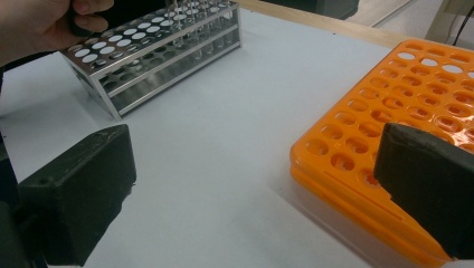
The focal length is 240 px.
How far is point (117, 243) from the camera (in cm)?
21.0
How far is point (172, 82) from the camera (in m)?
0.36
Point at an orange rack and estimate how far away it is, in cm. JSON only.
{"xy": [414, 92], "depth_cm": 23.3}
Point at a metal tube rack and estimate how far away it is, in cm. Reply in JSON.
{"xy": [129, 63], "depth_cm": 32.2}
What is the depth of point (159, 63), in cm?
33.1
